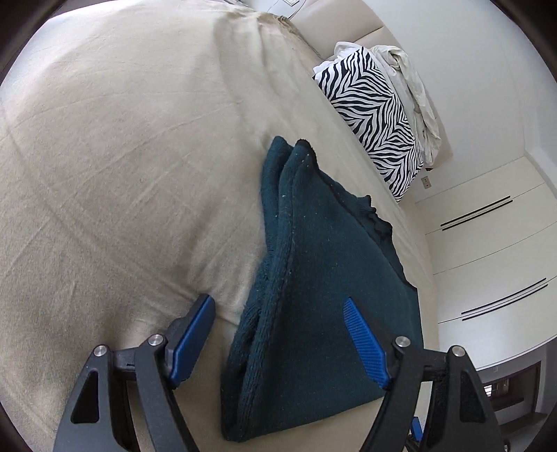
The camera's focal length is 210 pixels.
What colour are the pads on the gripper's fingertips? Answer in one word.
Blue

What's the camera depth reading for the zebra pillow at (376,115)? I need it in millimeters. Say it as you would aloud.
Five hundred eighty-eight millimetres.

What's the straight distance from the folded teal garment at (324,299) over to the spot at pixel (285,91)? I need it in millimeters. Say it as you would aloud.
Three hundred fourteen millimetres.

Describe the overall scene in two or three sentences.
A gripper with two fingers reaches over a bed covered with a beige sheet, where a dark teal piece of fabric lies folded. Beyond it is a zebra-patterned pillow with some pale cloth beside it. White drawers stand against the wall on the right.

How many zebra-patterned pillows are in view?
Just one

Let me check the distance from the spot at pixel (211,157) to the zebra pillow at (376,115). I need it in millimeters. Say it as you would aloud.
Seven hundred five millimetres.

